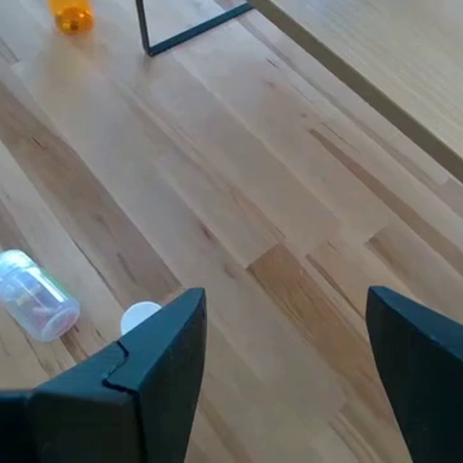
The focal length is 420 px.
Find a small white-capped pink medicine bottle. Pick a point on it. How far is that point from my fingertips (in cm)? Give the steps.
Where the fingertips would meet: pixel (294, 303), depth ≈ 10.9 cm
Small white-capped pink medicine bottle: pixel (41, 306), depth ≈ 26.7 cm
Ahead = object depth - fingertip depth = 26.7 - 10.9 = 15.8 cm
Right of the fingertips ≈ -14.7 cm
Down from the fingertips ≈ 2.9 cm
Total distance = √(ahead² + right² + down²) = √(15.8² + (-14.7)² + 2.9²) = 21.8 cm
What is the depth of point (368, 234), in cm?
34.5
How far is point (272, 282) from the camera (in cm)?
31.8
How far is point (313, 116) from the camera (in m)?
0.398
